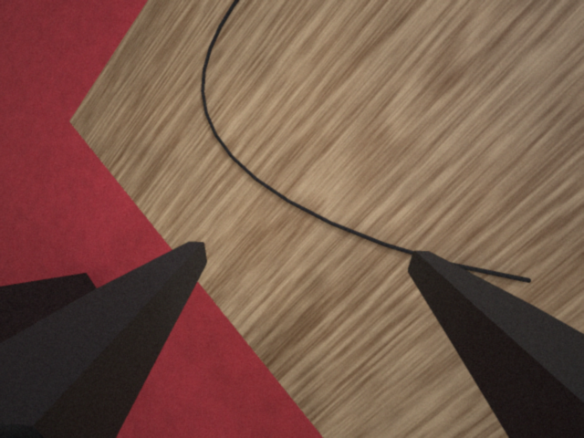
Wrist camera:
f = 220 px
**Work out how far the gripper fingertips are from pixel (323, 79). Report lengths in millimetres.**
Approximately 143 mm.

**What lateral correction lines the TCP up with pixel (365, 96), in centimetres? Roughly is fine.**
4 cm to the right, approximately.

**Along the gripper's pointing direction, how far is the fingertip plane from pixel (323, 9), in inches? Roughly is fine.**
Something like 5 in.

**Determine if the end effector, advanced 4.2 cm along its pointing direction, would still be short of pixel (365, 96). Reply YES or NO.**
YES.

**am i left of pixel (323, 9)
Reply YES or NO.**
YES.

